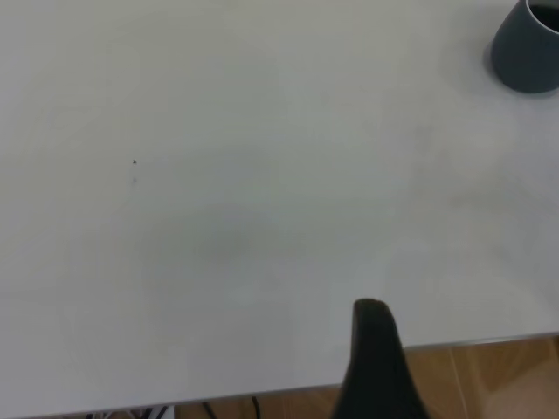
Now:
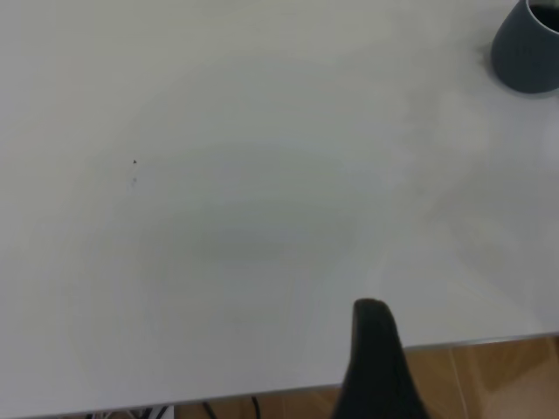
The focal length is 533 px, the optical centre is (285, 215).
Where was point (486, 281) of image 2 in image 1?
[487, 281]
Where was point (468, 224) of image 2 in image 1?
[469, 224]
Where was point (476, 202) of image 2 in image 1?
[477, 202]
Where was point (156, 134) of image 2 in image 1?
[157, 135]
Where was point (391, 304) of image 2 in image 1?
[392, 304]
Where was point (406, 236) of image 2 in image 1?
[407, 236]
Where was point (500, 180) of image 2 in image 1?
[500, 180]
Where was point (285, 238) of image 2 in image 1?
[285, 238]
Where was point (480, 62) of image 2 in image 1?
[480, 61]
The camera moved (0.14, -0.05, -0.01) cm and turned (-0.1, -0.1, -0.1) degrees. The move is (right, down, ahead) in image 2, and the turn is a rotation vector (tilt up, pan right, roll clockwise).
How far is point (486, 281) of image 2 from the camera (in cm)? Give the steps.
Same point in image 1: (487, 281)
Lens distortion: small
Corrected for the turn = (487, 281) rotated by (0.1, 0.1, 0.1) degrees = (488, 280)
Parallax in x = 488 - 486 = 2 px, too small to triangulate
Estimated depth ≈ 50.2 cm
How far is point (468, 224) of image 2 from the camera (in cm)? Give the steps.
Same point in image 1: (469, 224)
Lens distortion: small
Corrected for the turn = (469, 224) rotated by (0.1, 0.1, 0.1) degrees = (470, 223)
Parallax in x = 470 - 468 = 2 px, too small to triangulate
Estimated depth ≈ 52.5 cm
